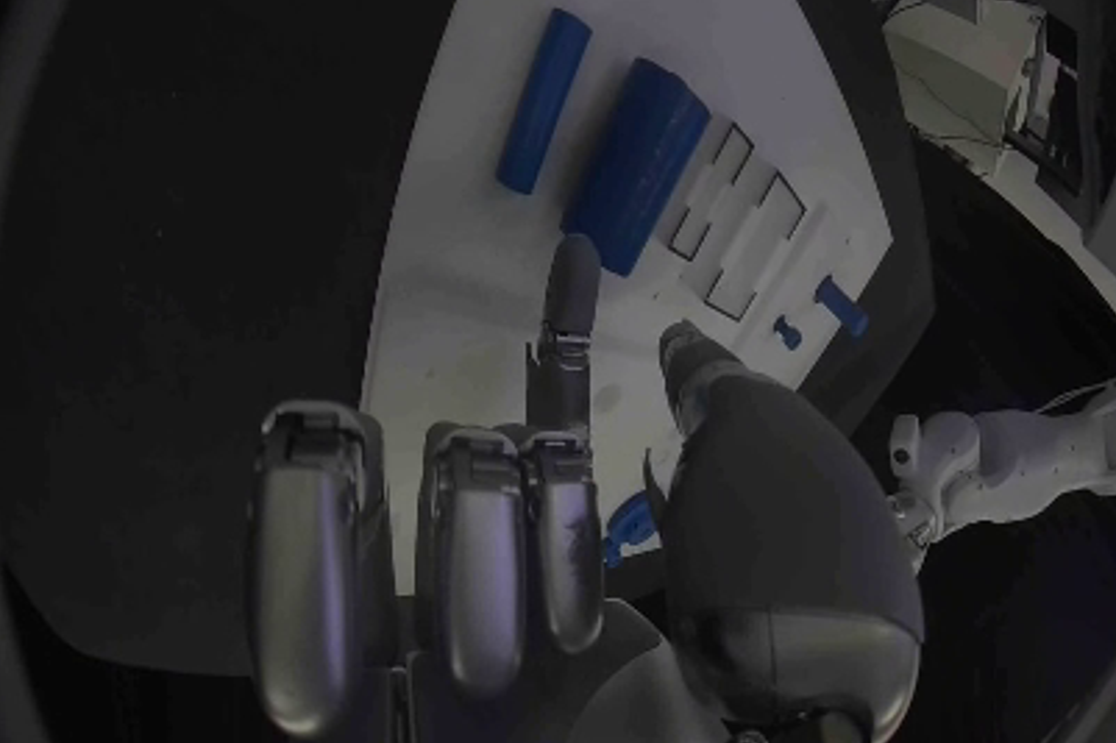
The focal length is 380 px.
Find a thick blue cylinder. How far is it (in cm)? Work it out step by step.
Location: (558, 57)
Opposite edges: (509, 188), (572, 18)
Apparent span = sqrt((572 - 509)^2 + (188 - 18)^2) = 181 px
Physical span ≈ 5.0 cm
Depth = focal length * physical span / apparent span = 380 * 5.0 / 181 = 10.5 cm
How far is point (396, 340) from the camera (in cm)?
13.3
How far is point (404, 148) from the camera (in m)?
0.109
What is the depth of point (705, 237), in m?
0.174
